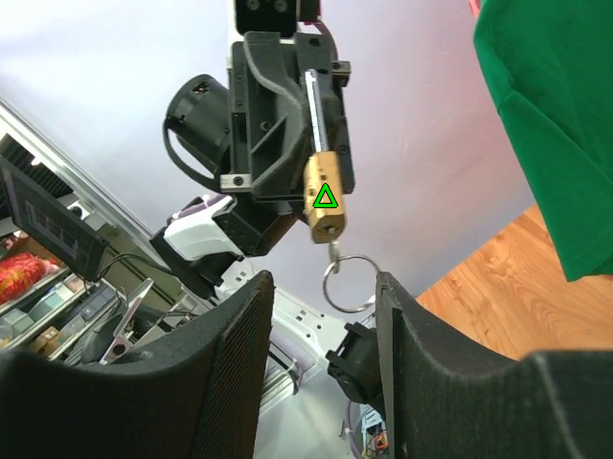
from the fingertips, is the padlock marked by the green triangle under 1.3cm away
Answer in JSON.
{"answer": false}
